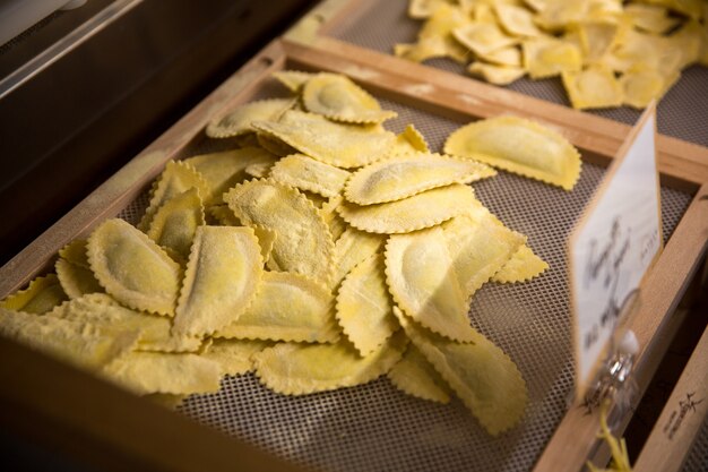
What depth does the camera see the white paper label at?
(a) 76 mm
(b) 562 mm
(c) 148 mm
(d) 289 mm
(b) 562 mm
What's your best estimate of how long the white paper label is?
(a) 138 mm
(b) 214 mm
(c) 331 mm
(a) 138 mm
How long is the silver clip on sign at (618, 368) in reality?
(a) 70 mm
(b) 135 mm
(a) 70 mm
So how far away from us is the yellow ravioli at (324, 366) in this picture?
(a) 623 mm
(b) 368 mm
(a) 623 mm
How long is the yellow ravioli at (324, 366), measured along its longest visible side?
(a) 76 mm
(b) 145 mm
(a) 76 mm
Where along the depth axis is the silver clip on sign at (618, 368), counting from the camera?
(a) 2584 mm
(b) 602 mm
(c) 291 mm
(d) 1247 mm
(b) 602 mm
